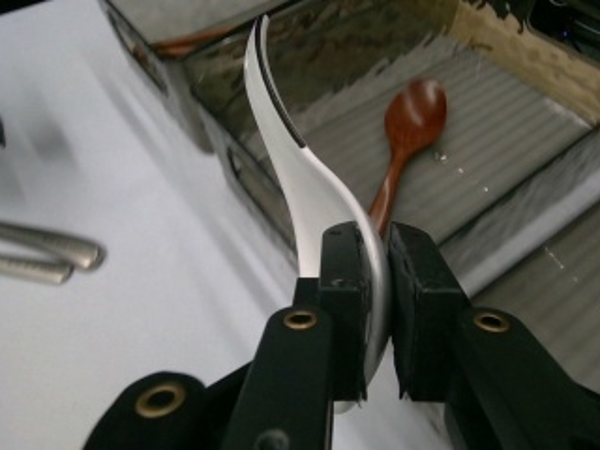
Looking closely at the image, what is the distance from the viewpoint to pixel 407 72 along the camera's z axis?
327mm

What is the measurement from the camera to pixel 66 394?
0.216 metres

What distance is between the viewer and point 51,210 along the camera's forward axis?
287 millimetres

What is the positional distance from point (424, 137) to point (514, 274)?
0.108m

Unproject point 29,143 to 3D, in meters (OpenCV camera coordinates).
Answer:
(-0.206, -0.062, 0.327)

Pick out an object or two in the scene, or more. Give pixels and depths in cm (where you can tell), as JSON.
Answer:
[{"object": "white spoon", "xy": [297, 169]}, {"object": "red wooden spoon", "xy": [413, 117], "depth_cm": 27.9}, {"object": "metal handles", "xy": [38, 240], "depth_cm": 26.5}]

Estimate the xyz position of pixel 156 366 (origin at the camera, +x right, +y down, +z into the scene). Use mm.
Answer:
(-74, 74, 218)

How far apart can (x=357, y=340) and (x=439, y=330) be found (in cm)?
1.5

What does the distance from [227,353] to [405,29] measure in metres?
0.274

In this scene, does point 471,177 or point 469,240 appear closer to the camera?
point 469,240

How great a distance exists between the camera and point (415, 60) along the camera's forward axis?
1.078 feet

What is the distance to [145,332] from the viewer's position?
230 millimetres

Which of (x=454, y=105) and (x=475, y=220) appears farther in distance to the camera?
(x=454, y=105)

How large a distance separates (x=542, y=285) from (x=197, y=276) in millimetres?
198

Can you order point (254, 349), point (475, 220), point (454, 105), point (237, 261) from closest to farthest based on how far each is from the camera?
point (475, 220) < point (254, 349) < point (237, 261) < point (454, 105)

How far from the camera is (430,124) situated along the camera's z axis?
0.903 feet

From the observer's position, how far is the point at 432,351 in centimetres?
7.2

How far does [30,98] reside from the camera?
1.175 ft
